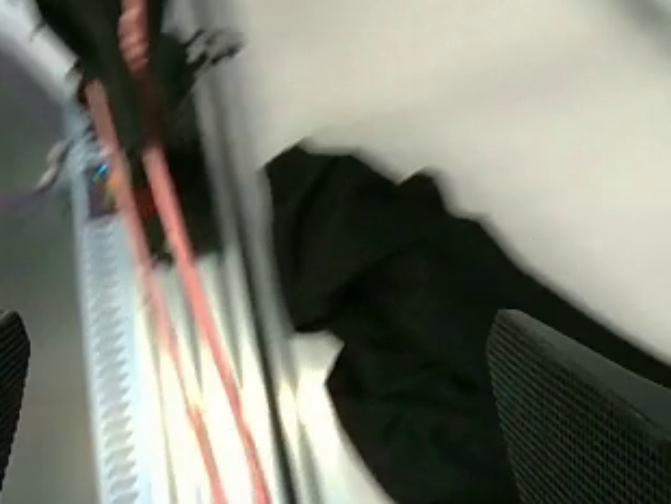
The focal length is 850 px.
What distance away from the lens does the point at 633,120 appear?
0.66 metres

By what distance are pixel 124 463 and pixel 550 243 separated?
1.132ft

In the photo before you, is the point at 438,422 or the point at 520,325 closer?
the point at 520,325

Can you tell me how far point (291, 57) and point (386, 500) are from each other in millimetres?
375

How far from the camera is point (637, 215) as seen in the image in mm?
627

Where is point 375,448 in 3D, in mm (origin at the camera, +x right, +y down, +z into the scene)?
(25, 128, 564)

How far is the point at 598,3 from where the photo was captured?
70.7 cm

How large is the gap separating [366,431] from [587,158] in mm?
265

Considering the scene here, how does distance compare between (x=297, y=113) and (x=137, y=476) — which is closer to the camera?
(x=137, y=476)

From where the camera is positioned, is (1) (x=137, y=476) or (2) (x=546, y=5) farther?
(2) (x=546, y=5)

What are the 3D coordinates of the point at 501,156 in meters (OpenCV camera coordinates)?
(0.126, -0.074, 0.661)

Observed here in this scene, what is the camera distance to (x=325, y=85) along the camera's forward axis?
2.335 ft

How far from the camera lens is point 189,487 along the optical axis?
1.935ft

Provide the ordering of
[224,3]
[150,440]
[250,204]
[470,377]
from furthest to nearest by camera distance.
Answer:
[224,3]
[250,204]
[150,440]
[470,377]

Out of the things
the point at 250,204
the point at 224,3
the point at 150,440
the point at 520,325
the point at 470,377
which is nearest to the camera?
the point at 520,325

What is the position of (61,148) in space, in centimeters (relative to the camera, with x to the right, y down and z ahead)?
(-23.9, -9.0, 71.8)

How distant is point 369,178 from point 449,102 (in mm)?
124

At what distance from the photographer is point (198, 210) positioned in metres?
0.67

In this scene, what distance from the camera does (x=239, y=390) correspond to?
61.5 centimetres

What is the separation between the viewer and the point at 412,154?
2.207 ft

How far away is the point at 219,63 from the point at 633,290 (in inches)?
15.17

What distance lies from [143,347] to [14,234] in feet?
0.53

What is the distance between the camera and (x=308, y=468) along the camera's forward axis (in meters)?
0.59
